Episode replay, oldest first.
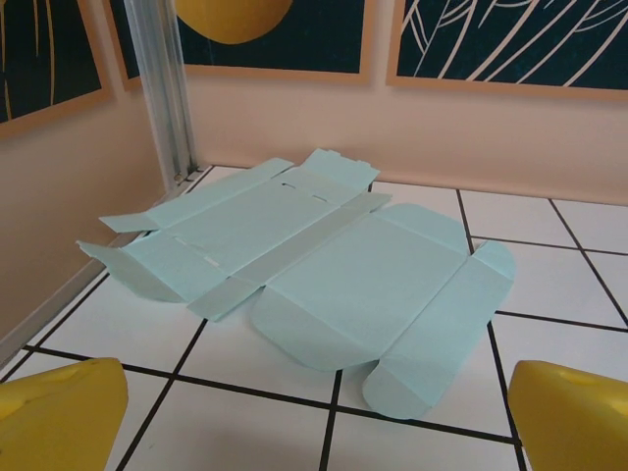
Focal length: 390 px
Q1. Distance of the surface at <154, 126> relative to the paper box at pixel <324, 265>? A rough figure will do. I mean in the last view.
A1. Just about 299mm.

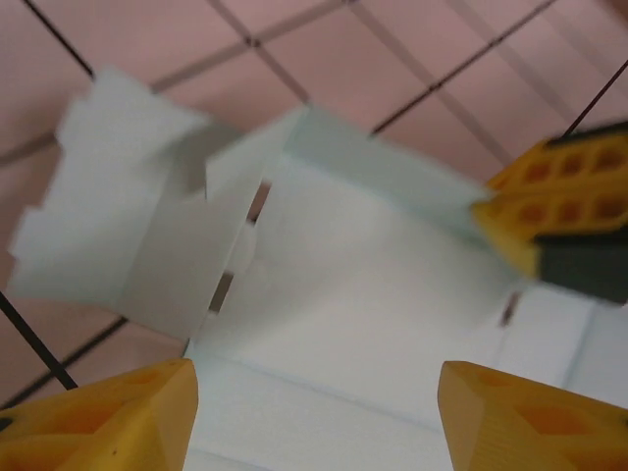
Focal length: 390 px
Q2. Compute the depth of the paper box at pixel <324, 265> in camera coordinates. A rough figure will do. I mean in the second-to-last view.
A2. I'd say 330mm.

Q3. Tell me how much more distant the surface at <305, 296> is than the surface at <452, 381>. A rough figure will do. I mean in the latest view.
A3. 111mm farther.

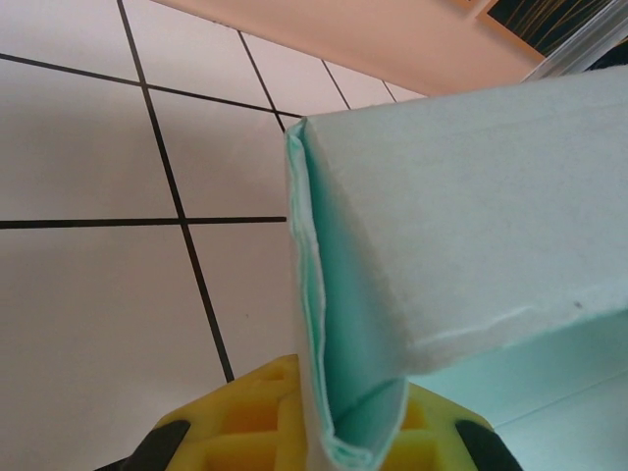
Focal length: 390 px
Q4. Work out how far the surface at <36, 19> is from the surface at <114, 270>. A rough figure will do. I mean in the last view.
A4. 163mm or so.

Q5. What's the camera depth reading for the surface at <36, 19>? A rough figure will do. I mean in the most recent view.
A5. Roughly 219mm.

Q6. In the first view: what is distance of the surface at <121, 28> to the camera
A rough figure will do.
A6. It's roughly 408mm from the lens.

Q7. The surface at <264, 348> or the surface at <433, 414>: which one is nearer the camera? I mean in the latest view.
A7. the surface at <433, 414>

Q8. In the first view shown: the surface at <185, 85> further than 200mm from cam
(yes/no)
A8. yes

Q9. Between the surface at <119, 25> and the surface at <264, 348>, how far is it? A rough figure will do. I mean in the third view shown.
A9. 231mm or so.

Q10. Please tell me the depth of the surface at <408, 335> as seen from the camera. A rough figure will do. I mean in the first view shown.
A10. Estimated at 268mm.

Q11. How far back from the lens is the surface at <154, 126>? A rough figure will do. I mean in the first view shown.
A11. Roughly 477mm.

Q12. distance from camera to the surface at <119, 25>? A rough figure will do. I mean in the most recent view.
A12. 255mm, roughly.

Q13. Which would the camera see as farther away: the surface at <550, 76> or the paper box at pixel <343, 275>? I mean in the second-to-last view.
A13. The surface at <550, 76> is further.

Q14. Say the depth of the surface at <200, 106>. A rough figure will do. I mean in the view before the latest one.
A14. About 233mm.

